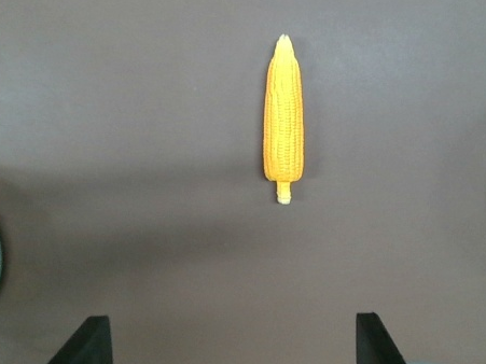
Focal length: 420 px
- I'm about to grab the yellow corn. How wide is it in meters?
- 0.046m
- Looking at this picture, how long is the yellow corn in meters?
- 0.209m
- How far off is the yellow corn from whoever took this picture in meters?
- 0.504m
